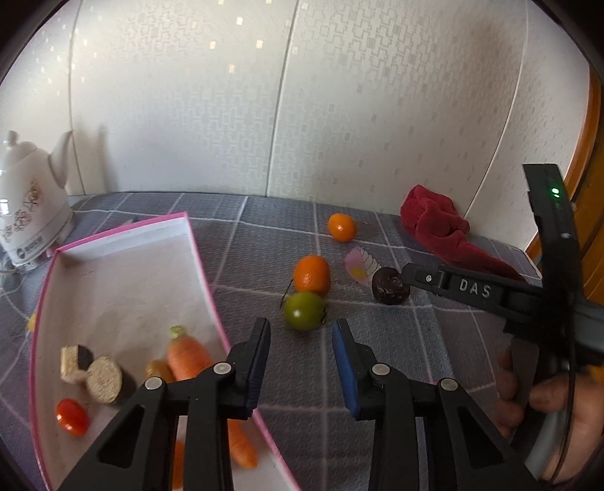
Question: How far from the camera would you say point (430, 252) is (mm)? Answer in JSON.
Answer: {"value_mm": 315}

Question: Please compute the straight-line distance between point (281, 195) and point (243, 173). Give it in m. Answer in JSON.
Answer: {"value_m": 0.069}

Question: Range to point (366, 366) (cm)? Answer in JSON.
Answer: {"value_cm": 8.1}

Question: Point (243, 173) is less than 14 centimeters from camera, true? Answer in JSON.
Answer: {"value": false}

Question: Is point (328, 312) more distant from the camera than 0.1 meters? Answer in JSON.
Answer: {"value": true}

